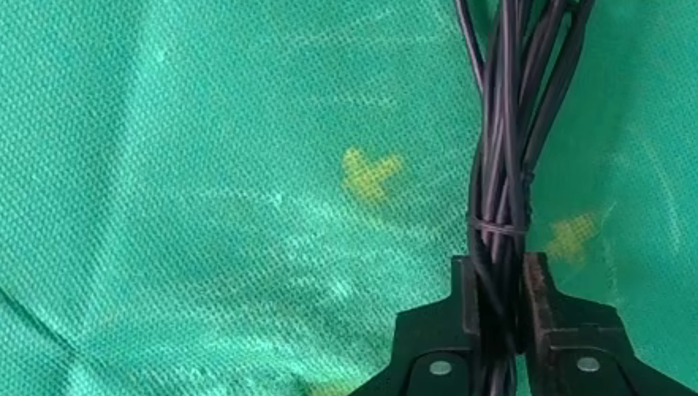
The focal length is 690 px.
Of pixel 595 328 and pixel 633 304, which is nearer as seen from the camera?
pixel 595 328

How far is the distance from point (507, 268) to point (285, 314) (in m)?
0.058

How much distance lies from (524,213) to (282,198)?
5.9cm

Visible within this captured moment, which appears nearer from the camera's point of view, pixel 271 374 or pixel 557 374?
pixel 557 374

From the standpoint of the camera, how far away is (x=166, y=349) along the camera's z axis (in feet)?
0.559

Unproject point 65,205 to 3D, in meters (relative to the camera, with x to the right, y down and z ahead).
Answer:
(-0.062, 0.002, 0.166)

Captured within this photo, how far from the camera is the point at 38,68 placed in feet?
0.536

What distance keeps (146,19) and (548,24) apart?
88 millimetres

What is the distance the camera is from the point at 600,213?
0.573 ft

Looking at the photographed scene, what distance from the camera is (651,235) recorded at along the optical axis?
0.176 meters

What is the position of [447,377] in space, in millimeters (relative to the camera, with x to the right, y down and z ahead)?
(16, 29, 108)

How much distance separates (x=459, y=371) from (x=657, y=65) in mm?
108

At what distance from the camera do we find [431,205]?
0.171 meters

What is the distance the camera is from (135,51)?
16.4cm

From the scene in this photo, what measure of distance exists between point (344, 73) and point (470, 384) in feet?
0.283

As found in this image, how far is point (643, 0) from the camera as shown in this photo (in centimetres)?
17.1

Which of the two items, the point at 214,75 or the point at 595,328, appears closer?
the point at 595,328

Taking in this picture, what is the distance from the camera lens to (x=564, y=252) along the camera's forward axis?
175 mm

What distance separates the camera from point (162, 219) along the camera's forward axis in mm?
168

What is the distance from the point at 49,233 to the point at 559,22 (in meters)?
0.123

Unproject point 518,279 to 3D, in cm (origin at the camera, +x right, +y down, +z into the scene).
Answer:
(3.7, 1.8, 14.5)
